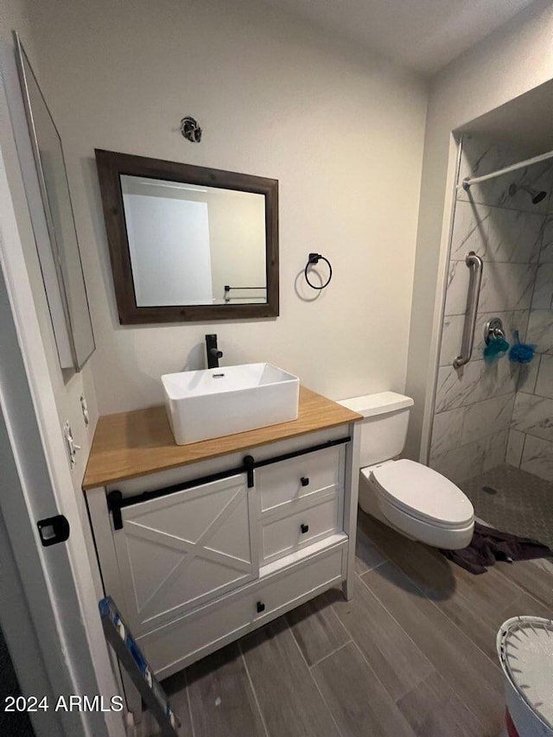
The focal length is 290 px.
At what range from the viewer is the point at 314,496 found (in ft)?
3.86

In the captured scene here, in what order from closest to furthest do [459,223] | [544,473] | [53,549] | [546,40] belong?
[53,549]
[546,40]
[459,223]
[544,473]

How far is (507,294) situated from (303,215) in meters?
1.55

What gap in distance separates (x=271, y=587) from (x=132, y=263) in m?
1.40

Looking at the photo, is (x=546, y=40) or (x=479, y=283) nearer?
(x=546, y=40)

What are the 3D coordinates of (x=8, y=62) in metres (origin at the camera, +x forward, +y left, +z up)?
(0.60, 0.56, 0.64)

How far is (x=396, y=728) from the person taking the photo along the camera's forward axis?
3.05ft

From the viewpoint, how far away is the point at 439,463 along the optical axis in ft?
6.44

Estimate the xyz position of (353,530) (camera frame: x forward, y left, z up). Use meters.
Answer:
(1.29, -0.35, -0.73)

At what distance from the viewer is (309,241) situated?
1.46 metres

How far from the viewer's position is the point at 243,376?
4.39 ft

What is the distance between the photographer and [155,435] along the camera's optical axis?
1.03 meters

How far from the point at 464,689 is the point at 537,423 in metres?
1.87

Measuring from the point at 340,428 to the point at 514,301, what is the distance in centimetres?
179

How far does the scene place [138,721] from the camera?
37.4 inches

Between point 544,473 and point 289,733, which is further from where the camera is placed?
point 544,473

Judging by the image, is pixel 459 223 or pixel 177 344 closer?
pixel 177 344

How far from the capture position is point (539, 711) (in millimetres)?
625

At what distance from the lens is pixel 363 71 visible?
1401 millimetres

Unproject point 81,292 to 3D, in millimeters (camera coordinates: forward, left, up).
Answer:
(978, 663, 259)

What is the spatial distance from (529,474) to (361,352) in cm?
176

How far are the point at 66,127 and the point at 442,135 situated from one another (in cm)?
175

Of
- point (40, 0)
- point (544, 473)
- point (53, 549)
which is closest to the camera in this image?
point (53, 549)
